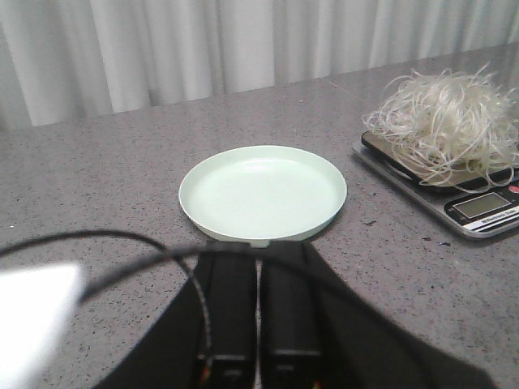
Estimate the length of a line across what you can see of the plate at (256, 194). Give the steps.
Actual span ≈ 17.9 cm
Edge pixels: (179, 195), (345, 195)
Apparent span = 345 − 179 = 166 px
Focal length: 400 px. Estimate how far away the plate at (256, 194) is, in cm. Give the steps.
Depth = focal length × actual span / apparent span = 400 × 17.9 / 166 = 43.1 cm
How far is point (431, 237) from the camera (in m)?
0.386
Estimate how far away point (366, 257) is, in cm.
36.7
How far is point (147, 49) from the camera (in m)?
0.702
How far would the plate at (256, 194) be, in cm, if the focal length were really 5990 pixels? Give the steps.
Depth = focal length × actual span / apparent span = 5990 × 17.9 / 166 = 645.9 cm
